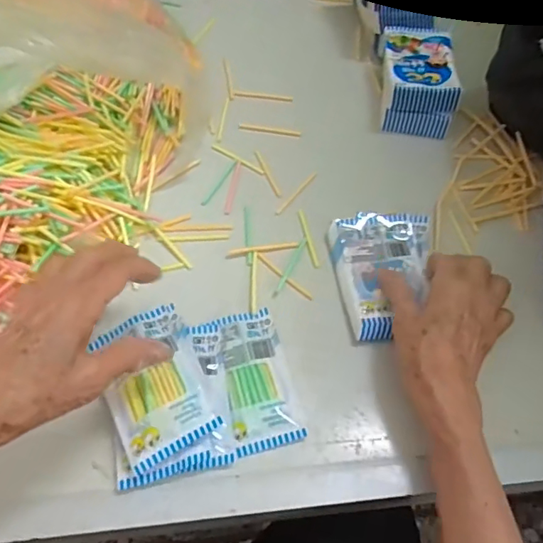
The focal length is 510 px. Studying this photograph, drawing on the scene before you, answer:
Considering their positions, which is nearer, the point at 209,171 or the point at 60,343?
the point at 60,343

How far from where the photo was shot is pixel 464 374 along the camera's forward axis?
33.8 centimetres

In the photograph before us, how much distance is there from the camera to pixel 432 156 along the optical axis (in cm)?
52.6

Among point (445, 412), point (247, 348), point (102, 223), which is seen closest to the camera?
point (445, 412)

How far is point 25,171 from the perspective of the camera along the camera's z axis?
43.3 centimetres

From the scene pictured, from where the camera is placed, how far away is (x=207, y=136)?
517 mm

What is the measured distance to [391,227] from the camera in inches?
17.95

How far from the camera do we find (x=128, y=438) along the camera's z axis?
0.34m

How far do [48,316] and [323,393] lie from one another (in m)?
0.20

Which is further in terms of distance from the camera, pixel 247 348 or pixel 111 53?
pixel 111 53

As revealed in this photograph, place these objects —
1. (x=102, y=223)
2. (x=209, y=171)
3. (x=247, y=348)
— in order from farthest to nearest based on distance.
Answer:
(x=209, y=171), (x=102, y=223), (x=247, y=348)

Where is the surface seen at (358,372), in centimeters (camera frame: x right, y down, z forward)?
(6.8, 7.9, 39.9)

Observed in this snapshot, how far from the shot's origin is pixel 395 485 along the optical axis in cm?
35.1

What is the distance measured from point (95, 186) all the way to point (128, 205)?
32 mm

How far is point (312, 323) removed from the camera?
414mm

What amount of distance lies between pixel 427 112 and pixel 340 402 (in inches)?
12.07

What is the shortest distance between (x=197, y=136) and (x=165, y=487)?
0.33m

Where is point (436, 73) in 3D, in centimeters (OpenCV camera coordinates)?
(16.5, -19.8, 51.4)

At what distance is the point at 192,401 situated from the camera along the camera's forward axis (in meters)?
0.35

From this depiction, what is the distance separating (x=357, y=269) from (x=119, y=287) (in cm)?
20.8

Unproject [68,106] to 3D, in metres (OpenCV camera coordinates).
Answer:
(-0.193, -0.157, 0.489)

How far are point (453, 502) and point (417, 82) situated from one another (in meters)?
0.38

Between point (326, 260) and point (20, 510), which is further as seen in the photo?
point (326, 260)
